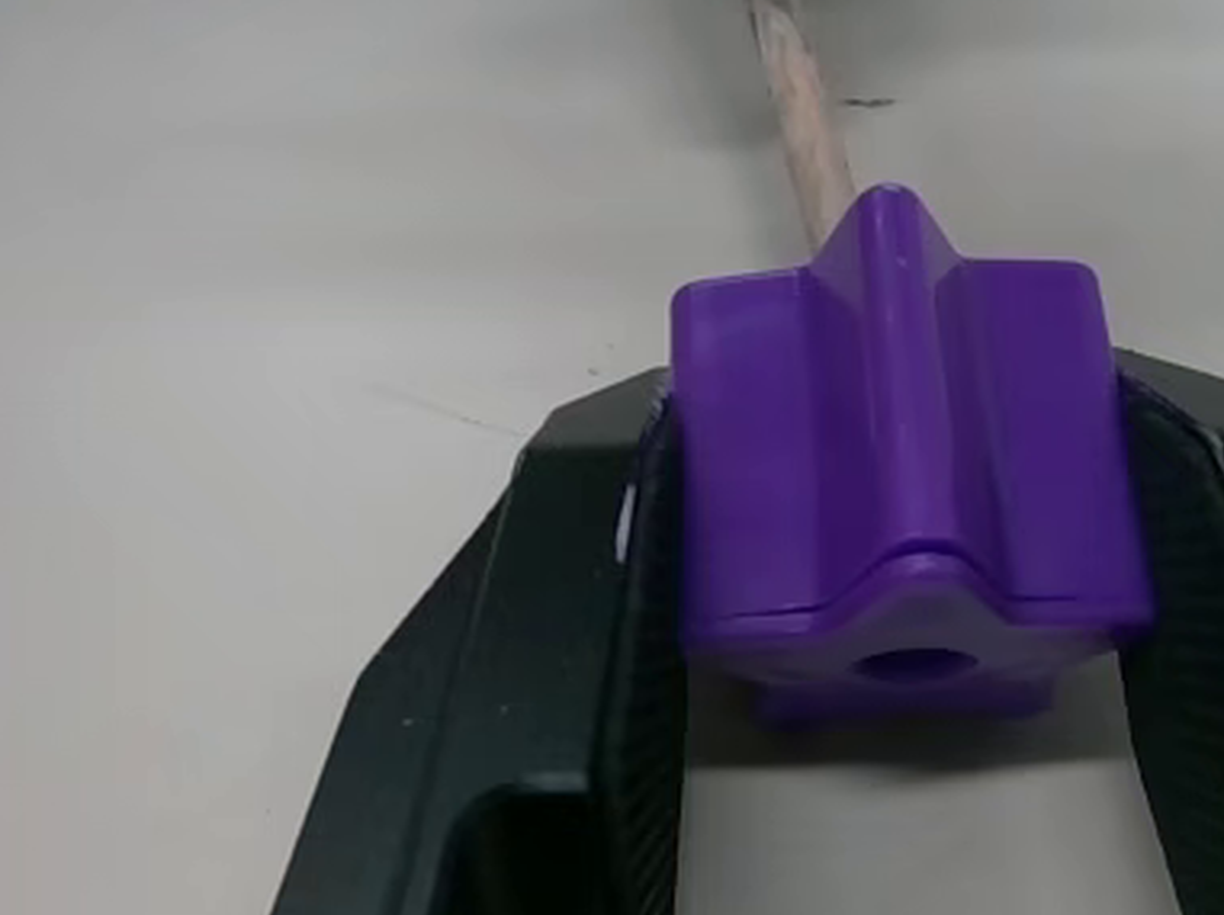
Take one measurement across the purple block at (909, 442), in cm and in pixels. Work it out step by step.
True span: about 3.6 cm
Opposite edges: (898, 186), (921, 709)
Apparent span = sqrt((921 - 898)^2 + (709 - 186)^2) = 524 px
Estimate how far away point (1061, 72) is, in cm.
13.9
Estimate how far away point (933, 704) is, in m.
0.090
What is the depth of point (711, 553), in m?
0.080
